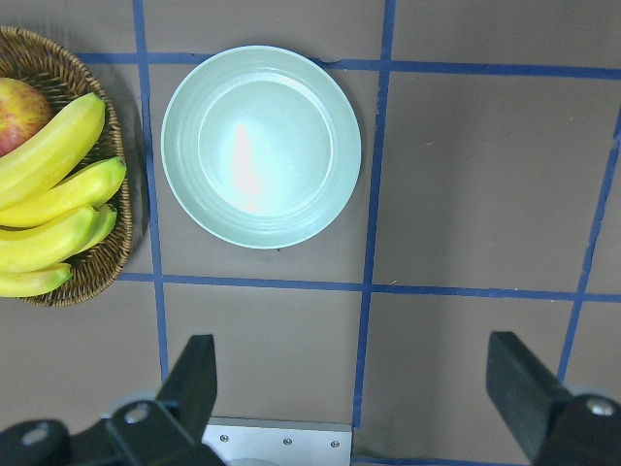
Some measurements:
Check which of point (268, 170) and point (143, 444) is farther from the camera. Point (268, 170).
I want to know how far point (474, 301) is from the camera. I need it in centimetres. 51 cm.
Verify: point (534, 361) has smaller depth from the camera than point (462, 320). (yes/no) Yes.
